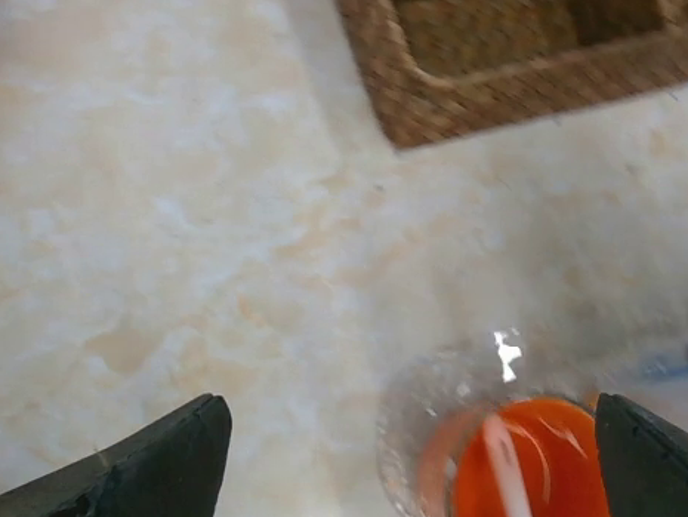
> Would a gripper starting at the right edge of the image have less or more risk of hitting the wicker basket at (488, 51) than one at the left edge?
More
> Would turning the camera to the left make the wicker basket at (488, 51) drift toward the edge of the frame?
Yes
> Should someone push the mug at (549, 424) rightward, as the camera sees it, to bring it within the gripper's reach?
No
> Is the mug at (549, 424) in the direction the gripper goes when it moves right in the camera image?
Yes
